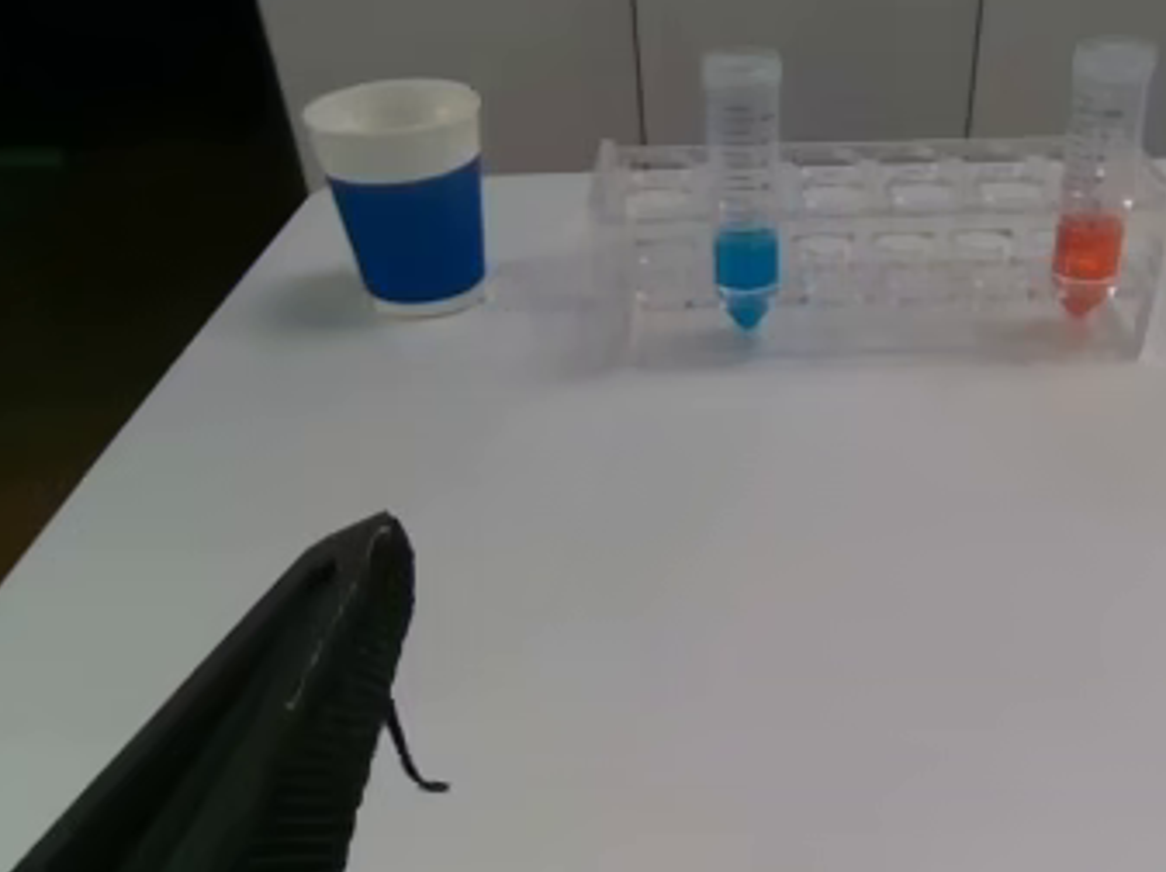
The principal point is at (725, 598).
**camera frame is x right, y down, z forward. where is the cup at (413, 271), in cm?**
(-14.6, -15.2, 52.0)

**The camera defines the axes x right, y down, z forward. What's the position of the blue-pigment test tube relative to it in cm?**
(0.6, -20.8, 43.9)

